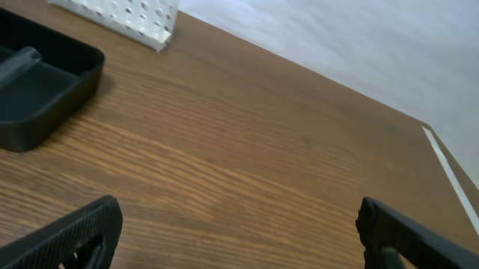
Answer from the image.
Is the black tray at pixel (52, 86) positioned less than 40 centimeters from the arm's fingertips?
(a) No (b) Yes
b
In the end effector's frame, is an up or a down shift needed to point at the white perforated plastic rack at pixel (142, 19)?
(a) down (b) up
b
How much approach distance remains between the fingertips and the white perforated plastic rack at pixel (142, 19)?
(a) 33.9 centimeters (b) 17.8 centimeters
a
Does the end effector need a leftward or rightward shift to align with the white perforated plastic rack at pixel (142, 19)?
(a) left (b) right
a
